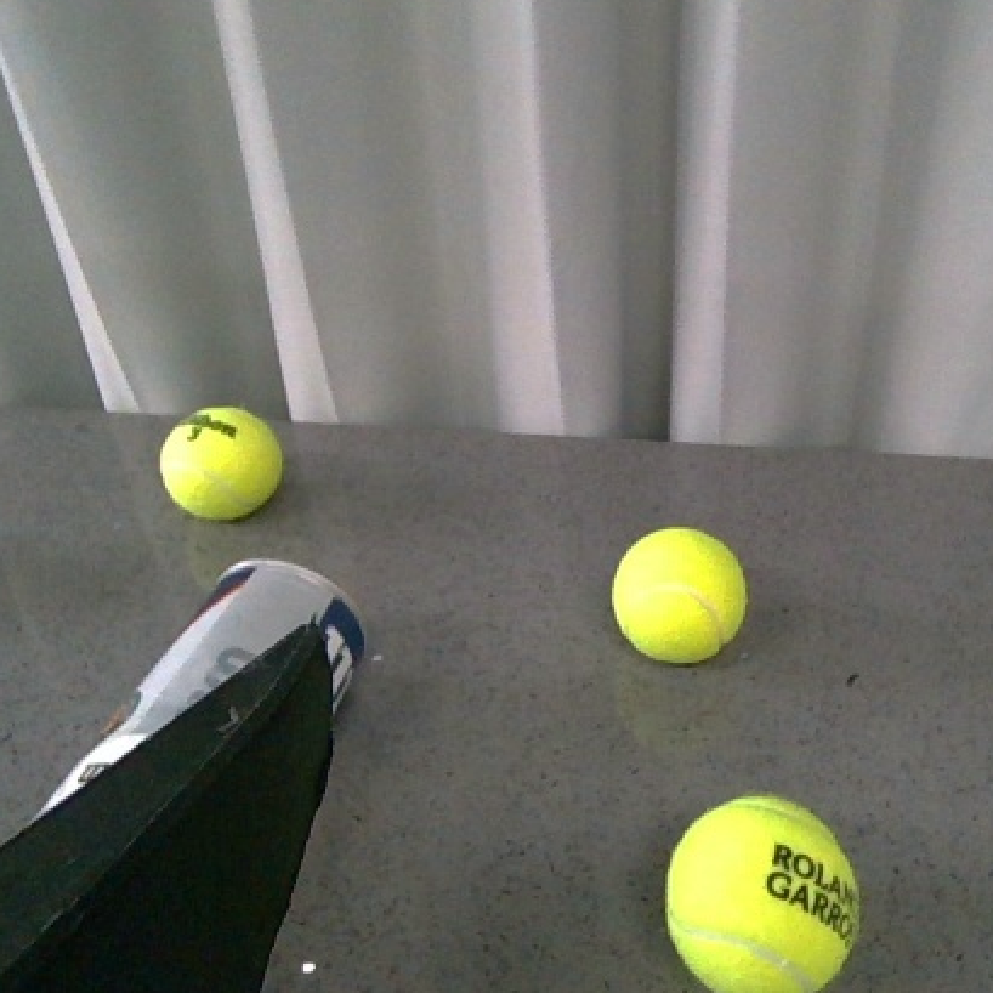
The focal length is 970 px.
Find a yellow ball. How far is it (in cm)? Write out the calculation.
Pixel: (761, 884)
Endpoints: (668, 901), (858, 901)
Size in pixels = 858 - 668 = 190 px
Real size ~ 6.6 cm
Distance = focal length * real size / size in pixels = 970 * 6.6 / 190 = 33.7 cm
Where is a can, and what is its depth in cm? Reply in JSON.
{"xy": [263, 600], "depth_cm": 42.4}
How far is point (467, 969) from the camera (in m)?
0.356
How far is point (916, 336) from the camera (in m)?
0.660
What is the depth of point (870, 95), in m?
0.587
